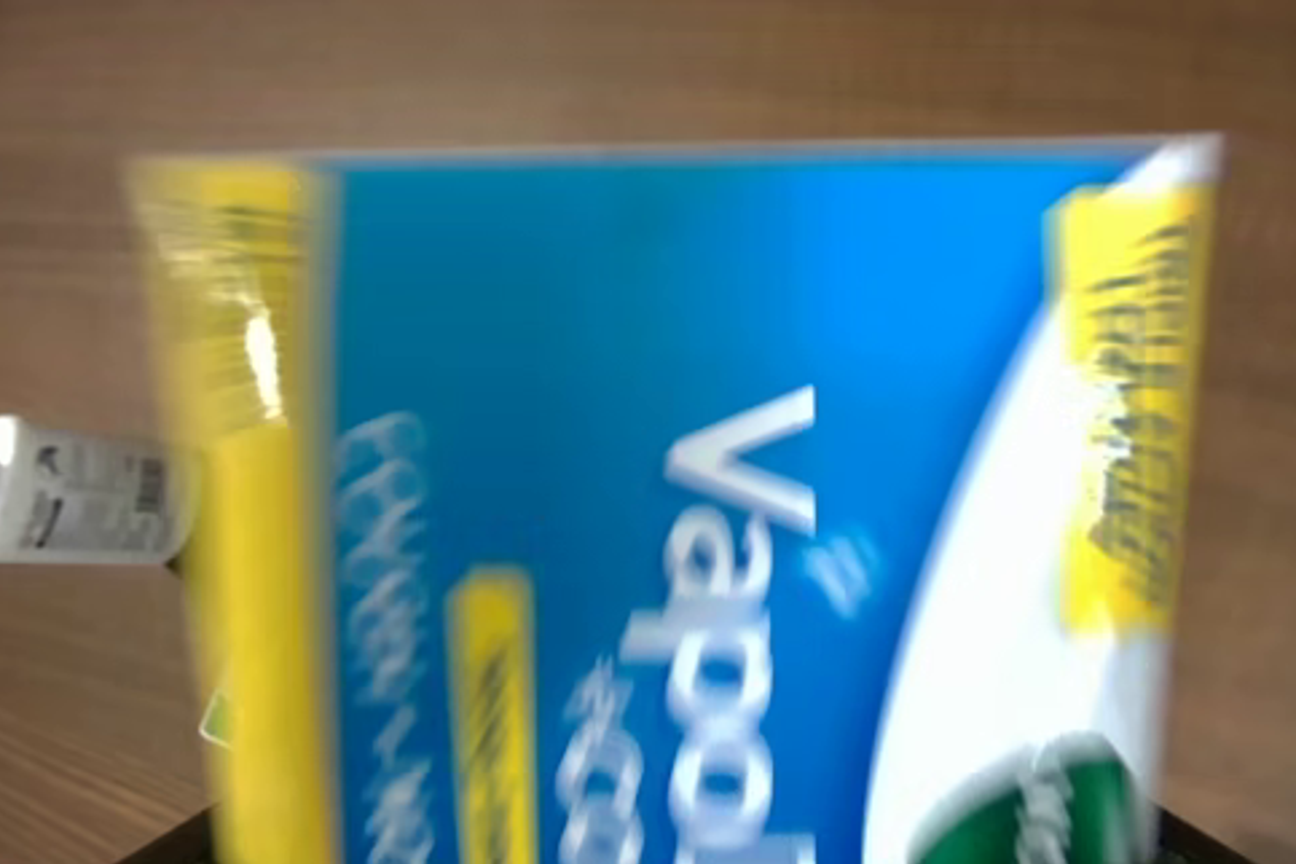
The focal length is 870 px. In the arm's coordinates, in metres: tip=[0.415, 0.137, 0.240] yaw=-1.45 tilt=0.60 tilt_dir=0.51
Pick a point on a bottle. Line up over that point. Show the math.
Bottle: at (46, 495)
Where the gripper would land: (706, 799)
Error right in the image ≈ -0.333 m
Error up in the image ≈ 0.058 m
Image right, in the arm's axes = (cos(yaw), sin(yaw)) = (cos(-1.45), sin(-1.45)) = (0.121, -0.993)
Image up, in the arm's axes = (-sin(yaw), cos(yaw)) = (0.993, 0.121)
Move = error right × image right + error up × image up = -0.333 × (0.121, -0.993) + 0.058 × (0.993, 0.121) = (0.017, 0.338) m
New position = tip + move = (0.415, 0.137) + (0.017, 0.338) = (0.432, 0.475) m
Length of the move = √(0.017² + 0.338²) = 0.338 m
Lined up to begin with (within 0.02 m)? 0.338 ≥ 0.02, so no
